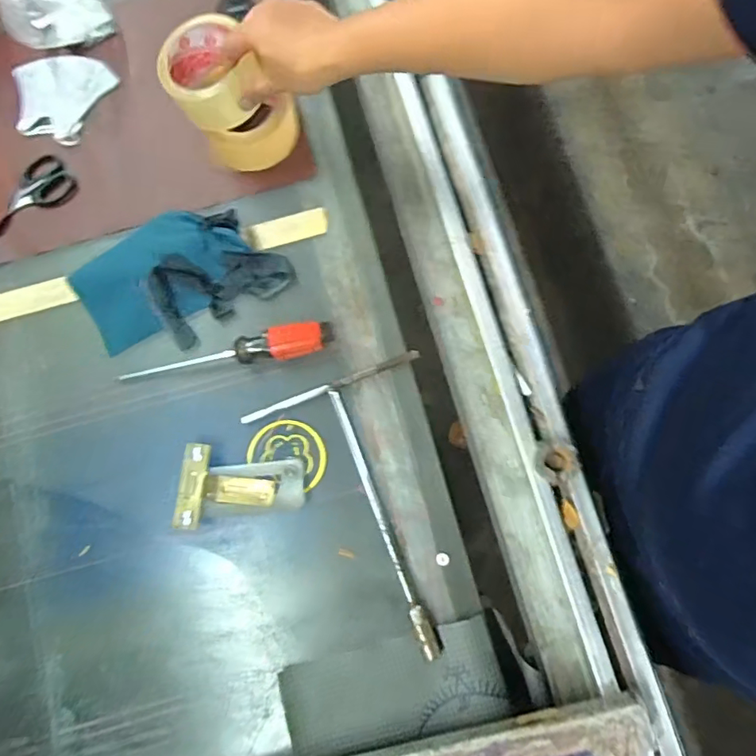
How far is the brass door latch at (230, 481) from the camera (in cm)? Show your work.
Edge pixels: (177, 489), (304, 489)
Actual size across the line of sight ≈ 12.8 cm
Apparent size = 304 − 177 = 127 px
Focal length ≈ 530 px
Depth = focal length × actual size / apparent size = 530 × 12.8 / 127 = 53.4 cm
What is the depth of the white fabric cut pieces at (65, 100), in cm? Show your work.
Edge pixels: (13, 80), (120, 80)
Actual size across the line of sight ≈ 13.0 cm
Apparent size = 120 − 13 = 107 px
Depth = focal length × actual size / apparent size = 530 × 13.0 / 107 = 64.4 cm
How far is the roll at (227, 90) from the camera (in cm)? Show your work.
Edge pixels: (208, 13), (208, 132)
Actual size across the line of sight ≈ 12.1 cm
Apparent size = 132 − 13 = 119 px
Depth = focal length × actual size / apparent size = 530 × 12.1 / 119 = 53.9 cm
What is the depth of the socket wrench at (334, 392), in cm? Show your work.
Edge pixels: (404, 352), (429, 661)
Actual size across the line of sight ≈ 30.9 cm
Apparent size = √((429 − 404)² + (661 − 352)²) = 310 px
Depth = focal length × actual size / apparent size = 530 × 30.9 / 310 = 52.8 cm
